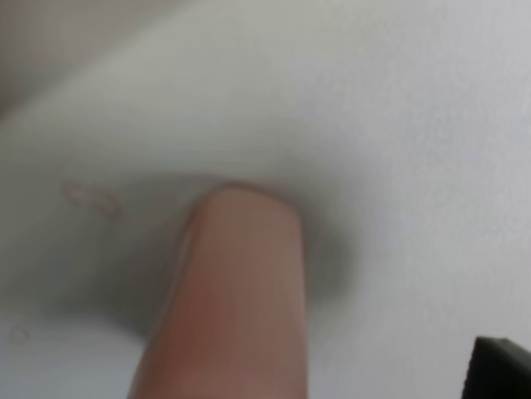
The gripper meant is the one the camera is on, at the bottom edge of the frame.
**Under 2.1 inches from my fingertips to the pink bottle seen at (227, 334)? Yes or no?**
yes

